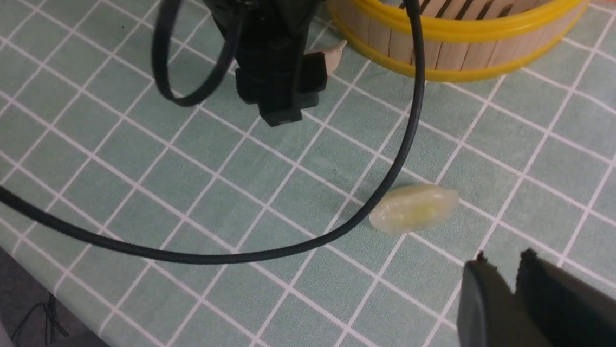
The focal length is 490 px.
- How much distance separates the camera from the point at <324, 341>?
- 13.0 inches
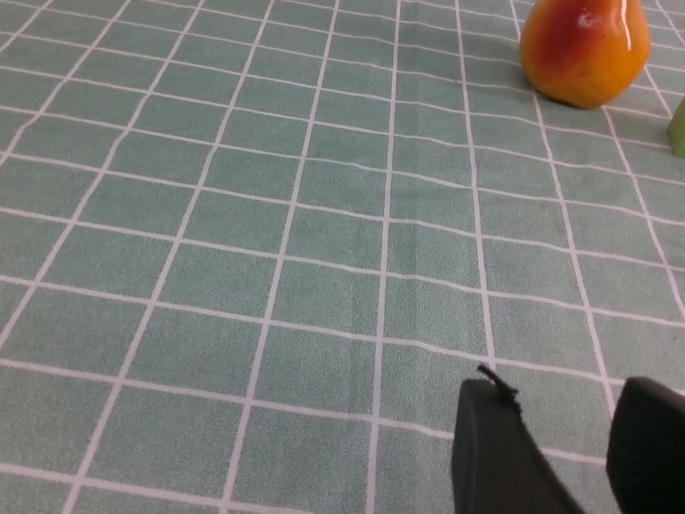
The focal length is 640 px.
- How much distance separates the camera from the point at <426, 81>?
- 17.3 inches
